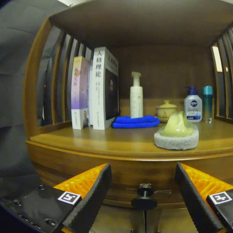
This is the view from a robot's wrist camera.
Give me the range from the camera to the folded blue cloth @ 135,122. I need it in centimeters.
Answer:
37.1 centimeters.
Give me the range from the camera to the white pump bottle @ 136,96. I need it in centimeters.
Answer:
42.2 centimeters.
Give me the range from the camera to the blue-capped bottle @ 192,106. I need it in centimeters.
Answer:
37.3 centimeters.
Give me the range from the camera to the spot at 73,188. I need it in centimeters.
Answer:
9.5 centimeters.
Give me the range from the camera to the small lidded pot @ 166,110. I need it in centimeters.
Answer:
40.3 centimeters.
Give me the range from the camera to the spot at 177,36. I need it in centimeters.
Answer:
36.8 centimeters.
